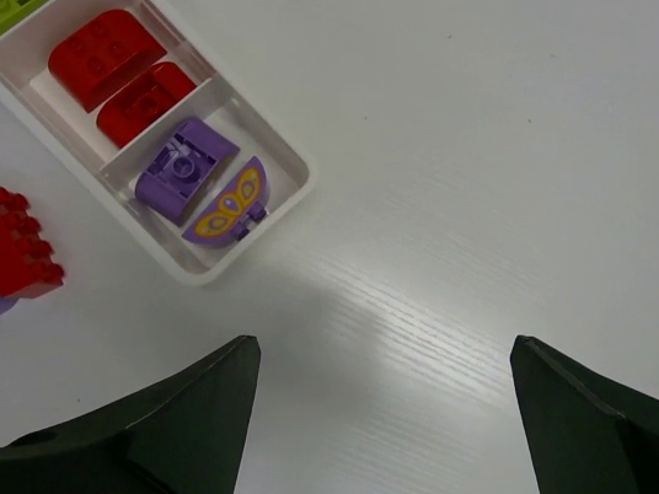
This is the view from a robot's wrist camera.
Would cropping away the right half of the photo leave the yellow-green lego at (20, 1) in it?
yes

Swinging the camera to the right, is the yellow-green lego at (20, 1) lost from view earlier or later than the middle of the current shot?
earlier

